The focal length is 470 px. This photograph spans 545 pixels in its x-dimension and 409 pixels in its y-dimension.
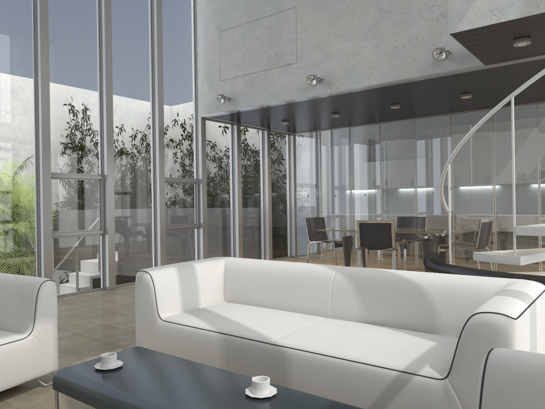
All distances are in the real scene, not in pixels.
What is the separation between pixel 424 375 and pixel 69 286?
533cm

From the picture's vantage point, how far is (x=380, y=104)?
24.0 feet

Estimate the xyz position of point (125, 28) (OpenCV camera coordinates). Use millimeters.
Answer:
(-2191, -2619, 7026)

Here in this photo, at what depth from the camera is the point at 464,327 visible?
209cm

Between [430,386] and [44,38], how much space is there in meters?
5.97

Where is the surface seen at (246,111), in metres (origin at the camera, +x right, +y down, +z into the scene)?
(-0.43, -1.52, 7.73)

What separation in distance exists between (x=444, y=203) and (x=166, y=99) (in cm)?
499

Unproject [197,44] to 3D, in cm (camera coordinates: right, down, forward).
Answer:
(-128, -274, 810)

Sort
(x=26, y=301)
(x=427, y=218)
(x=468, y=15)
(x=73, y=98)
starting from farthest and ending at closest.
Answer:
(x=427, y=218), (x=73, y=98), (x=468, y=15), (x=26, y=301)

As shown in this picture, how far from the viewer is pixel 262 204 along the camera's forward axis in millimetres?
9560

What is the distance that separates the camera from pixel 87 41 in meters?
6.54

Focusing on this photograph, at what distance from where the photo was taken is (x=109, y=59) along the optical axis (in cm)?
668

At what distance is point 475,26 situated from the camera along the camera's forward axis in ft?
13.7

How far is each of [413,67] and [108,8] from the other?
14.0 feet

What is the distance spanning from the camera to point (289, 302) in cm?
350

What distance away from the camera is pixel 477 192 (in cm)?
797

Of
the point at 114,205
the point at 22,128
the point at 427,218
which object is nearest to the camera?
the point at 22,128

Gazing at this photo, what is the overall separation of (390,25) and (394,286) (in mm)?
4107

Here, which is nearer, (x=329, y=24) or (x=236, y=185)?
(x=329, y=24)

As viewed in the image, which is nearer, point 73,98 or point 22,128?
point 22,128

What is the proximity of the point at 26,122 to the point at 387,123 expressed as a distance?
6.08 meters

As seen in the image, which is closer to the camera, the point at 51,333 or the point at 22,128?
the point at 51,333

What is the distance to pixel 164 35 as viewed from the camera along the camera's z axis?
761 cm
